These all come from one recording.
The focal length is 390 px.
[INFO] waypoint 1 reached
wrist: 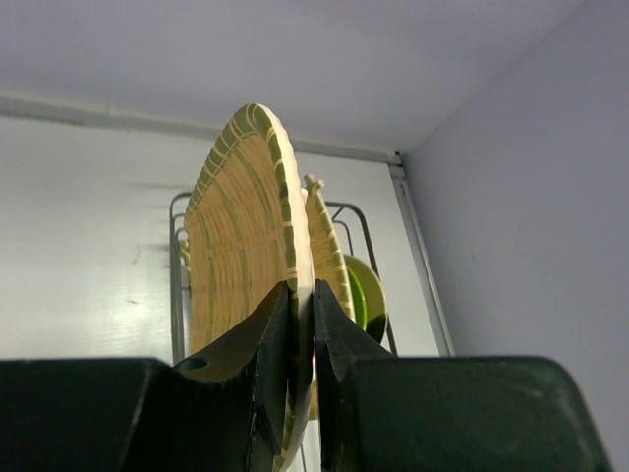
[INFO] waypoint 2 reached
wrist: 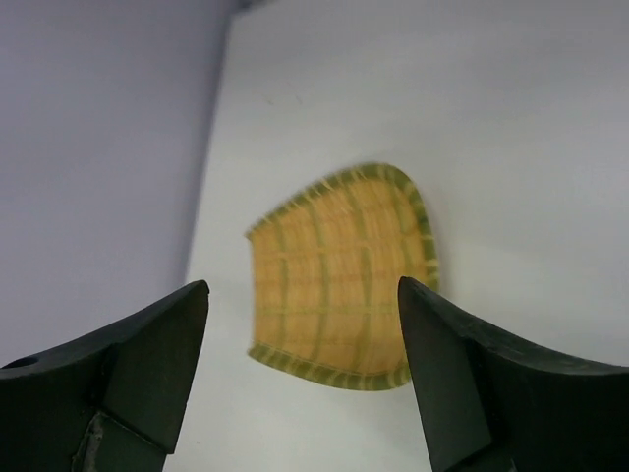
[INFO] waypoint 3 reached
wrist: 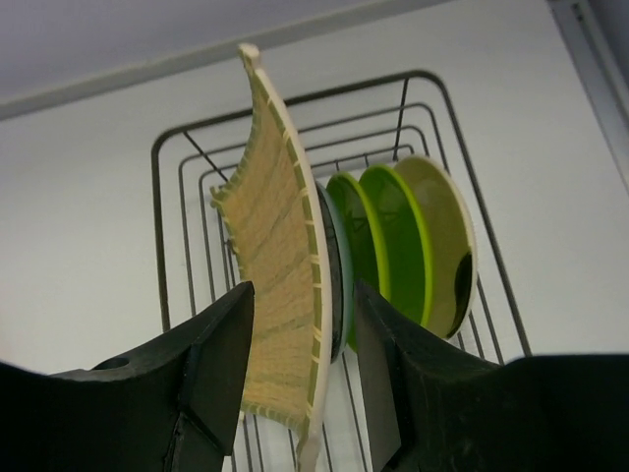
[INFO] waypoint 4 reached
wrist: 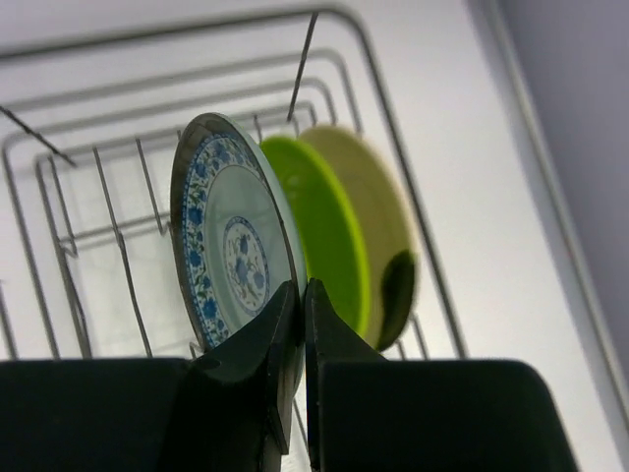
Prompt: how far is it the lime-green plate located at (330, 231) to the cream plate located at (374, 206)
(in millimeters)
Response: Somewhere around 26 mm.

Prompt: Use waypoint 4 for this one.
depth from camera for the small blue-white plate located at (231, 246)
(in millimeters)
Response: It's about 202 mm away.

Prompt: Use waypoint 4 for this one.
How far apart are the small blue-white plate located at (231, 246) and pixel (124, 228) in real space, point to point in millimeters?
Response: It comes to 144 mm.

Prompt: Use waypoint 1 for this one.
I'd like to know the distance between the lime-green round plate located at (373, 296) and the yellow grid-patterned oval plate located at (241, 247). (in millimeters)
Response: Looks like 246 mm.

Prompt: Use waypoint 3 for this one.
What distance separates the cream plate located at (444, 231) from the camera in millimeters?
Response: 252 mm or so.

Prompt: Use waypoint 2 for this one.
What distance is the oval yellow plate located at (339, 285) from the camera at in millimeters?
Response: 305 mm or so.

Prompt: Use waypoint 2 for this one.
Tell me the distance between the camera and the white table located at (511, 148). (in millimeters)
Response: That's 254 mm.

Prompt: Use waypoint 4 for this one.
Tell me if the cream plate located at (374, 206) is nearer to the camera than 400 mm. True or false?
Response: True

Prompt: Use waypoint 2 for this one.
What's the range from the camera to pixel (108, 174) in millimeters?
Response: That's 483 mm.

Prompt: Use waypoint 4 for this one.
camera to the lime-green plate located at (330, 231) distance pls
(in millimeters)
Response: It's 194 mm away.

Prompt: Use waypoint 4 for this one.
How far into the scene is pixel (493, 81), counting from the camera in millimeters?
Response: About 386 mm.

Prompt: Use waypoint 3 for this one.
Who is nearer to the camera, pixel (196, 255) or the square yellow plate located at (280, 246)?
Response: The square yellow plate located at (280, 246), it seems.

